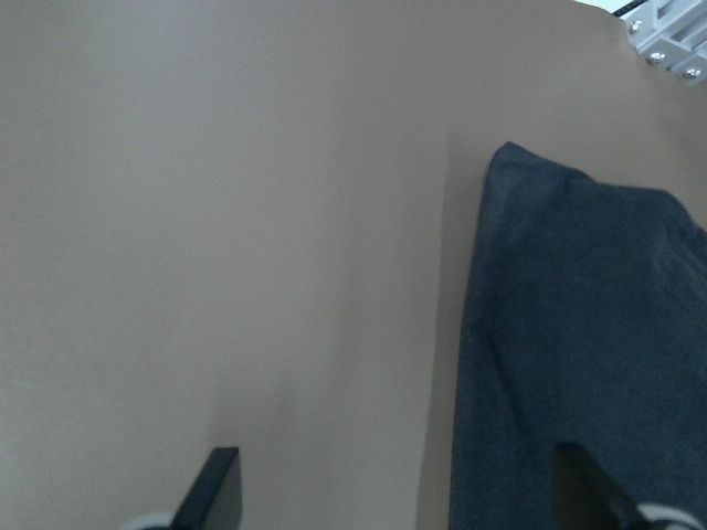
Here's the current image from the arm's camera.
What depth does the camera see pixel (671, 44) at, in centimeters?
~33.0 cm

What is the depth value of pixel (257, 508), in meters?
~0.212 m

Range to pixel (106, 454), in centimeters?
~19.9 cm

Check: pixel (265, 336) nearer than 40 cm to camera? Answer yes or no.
yes

